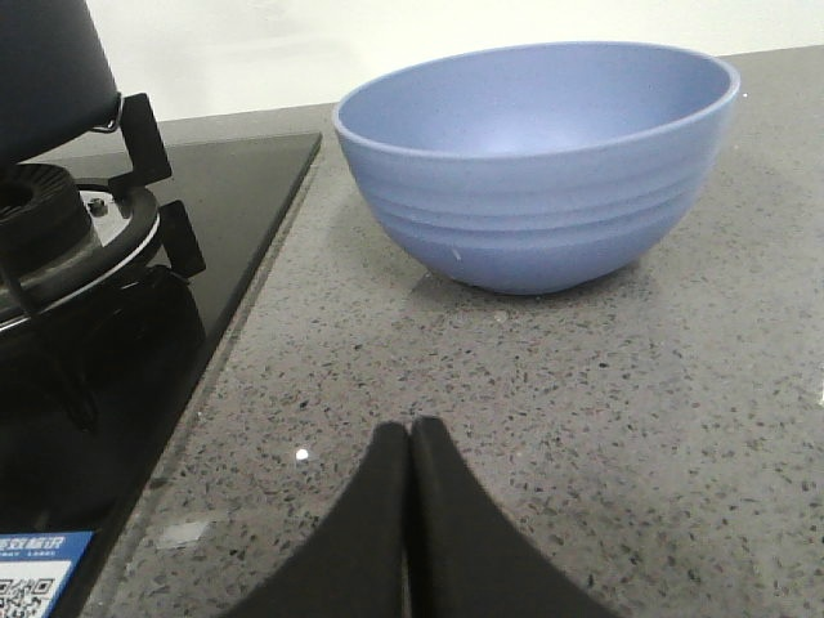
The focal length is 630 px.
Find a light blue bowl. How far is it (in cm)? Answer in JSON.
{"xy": [541, 169], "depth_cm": 18.2}
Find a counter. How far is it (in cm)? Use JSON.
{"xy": [617, 425], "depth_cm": 18.8}
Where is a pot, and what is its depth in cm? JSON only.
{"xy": [44, 66], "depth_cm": 27.3}
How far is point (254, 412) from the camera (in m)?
0.213
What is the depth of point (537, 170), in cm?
18.3
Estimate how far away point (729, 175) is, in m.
0.326
